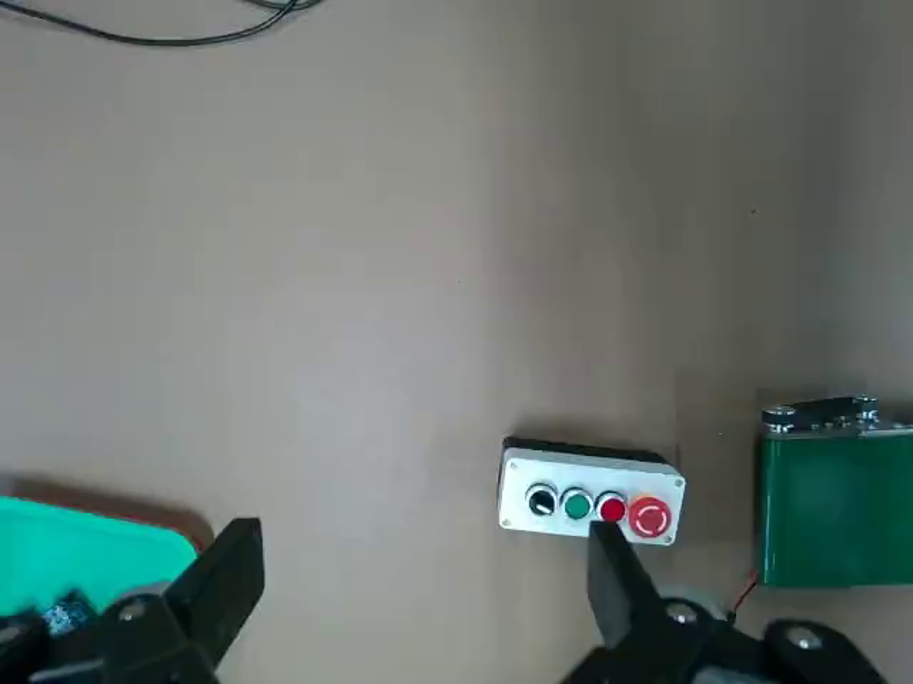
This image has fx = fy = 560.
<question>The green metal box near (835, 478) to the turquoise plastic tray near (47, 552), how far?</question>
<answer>Around 32.0 inches.</answer>
